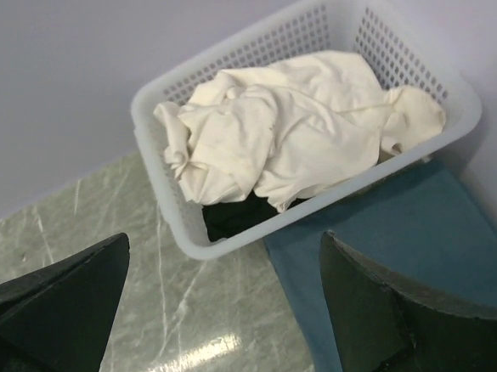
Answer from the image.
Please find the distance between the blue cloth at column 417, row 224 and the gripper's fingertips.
~31.6 cm.
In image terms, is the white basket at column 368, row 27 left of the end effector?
No.
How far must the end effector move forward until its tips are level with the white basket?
~37.4 cm.
